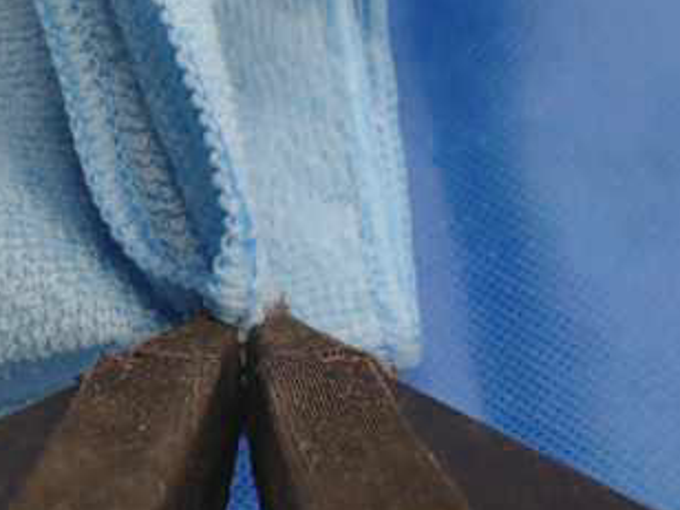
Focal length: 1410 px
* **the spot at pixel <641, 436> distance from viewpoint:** 17.7 cm
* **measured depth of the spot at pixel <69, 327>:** 15.2 cm
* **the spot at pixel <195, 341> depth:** 13.2 cm
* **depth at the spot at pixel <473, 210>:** 18.0 cm
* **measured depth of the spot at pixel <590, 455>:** 17.6 cm
